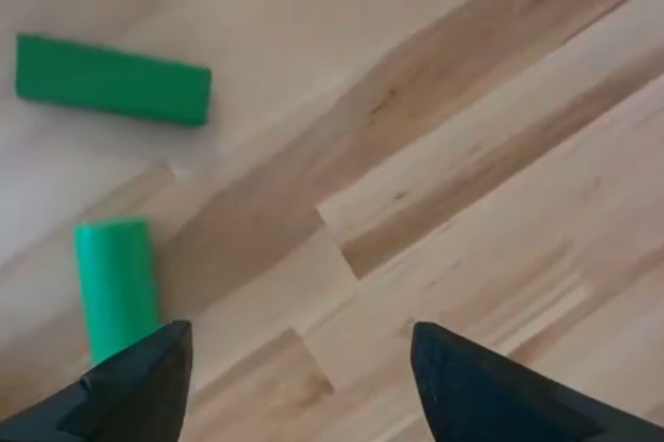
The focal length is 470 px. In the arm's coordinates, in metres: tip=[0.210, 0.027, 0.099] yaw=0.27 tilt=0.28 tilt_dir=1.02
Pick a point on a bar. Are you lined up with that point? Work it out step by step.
Bar: pixel (112, 80)
Spot straight below the gripper: (239, 267)
Gap right in the picture ≈ -0.053 m
Gap up in the picture ≈ 0.080 m
Picture right, in the arm's axes = (cos(yaw), sin(yaw)) = (cos(0.27), sin(0.27)) = (0.964, 0.267)
Picture up, in the arm's axes = (-sin(yaw), cos(yaw)) = (-0.267, 0.964)
Move = gap right · picture right + gap up · picture up = -0.053 · (0.964, 0.267) + 0.080 · (-0.267, 0.964) = (-0.072, 0.063) m
Target = tip + move = (0.210, 0.027) + (-0.072, 0.063) = (0.138, 0.090) m
Length of the move = √((-0.072)² + 0.063²) = 0.096 m
Lined up (within 0.02 m)? 0.096 ≥ 0.02, so no
